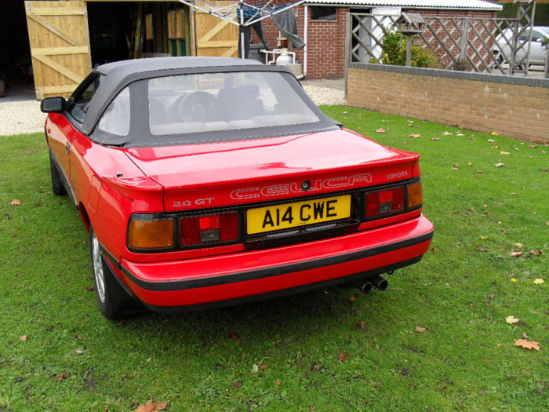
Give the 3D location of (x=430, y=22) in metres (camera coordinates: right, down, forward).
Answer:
(5.68, -6.70, 19.83)

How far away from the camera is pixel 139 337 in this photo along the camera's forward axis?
3.30m

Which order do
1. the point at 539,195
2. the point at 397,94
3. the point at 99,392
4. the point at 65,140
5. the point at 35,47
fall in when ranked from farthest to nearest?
1. the point at 35,47
2. the point at 397,94
3. the point at 539,195
4. the point at 65,140
5. the point at 99,392

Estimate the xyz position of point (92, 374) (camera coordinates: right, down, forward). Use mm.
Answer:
(-987, 913, 2941)

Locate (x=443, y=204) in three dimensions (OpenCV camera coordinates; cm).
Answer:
(175, -2, 561)

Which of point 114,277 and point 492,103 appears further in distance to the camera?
point 492,103

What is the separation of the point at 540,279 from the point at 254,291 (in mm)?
2386

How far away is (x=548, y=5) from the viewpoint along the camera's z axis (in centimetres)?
3294

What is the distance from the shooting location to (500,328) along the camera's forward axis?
132 inches

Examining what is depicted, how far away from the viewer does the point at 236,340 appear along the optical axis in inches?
129

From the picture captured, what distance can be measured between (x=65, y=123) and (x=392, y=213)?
118 inches

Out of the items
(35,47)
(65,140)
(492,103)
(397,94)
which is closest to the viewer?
(65,140)

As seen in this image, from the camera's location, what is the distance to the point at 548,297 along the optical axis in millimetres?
3723

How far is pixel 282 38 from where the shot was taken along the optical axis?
1834 centimetres

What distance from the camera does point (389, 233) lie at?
3096mm

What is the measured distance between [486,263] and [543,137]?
490 centimetres

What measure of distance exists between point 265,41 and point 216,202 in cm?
1655

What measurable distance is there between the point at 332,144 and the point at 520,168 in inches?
182

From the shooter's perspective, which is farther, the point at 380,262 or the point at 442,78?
the point at 442,78

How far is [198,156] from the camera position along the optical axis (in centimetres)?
299

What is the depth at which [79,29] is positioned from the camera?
46.5 feet

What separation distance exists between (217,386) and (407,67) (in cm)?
911

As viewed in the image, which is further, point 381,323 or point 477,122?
point 477,122
